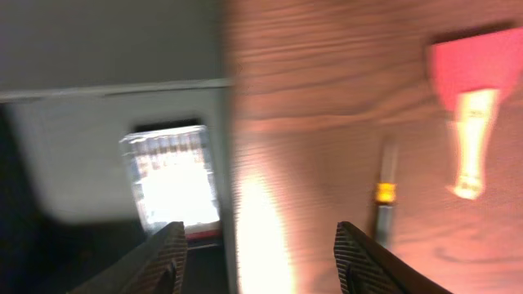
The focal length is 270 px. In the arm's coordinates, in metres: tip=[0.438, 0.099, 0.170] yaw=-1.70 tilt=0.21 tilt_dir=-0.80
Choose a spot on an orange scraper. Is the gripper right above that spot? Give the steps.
Orange scraper: at (476, 61)
Going straight down, the gripper lands at: (236, 132)
Error right in the picture ≈ 0.239 m
Error up in the picture ≈ 0.072 m
Picture right, in the arm's axes = (cos(yaw), sin(yaw)) = (cos(-1.70), sin(-1.70)) = (-0.129, -0.992)
Picture up, in the arm's axes = (-sin(yaw), cos(yaw)) = (0.992, -0.129)
Move = error right * picture right + error up * picture up = 0.239 * (-0.129, -0.992) + 0.072 * (0.992, -0.129) = (0.041, -0.246) m
Goal = tip + move = (0.438, 0.099) + (0.041, -0.246) = (0.479, -0.147) m
Distance to move = sqrt(0.041^2 + (-0.246)^2) = 0.249 m
Lined up (within 0.02 m)? 0.249 >= 0.02, so no
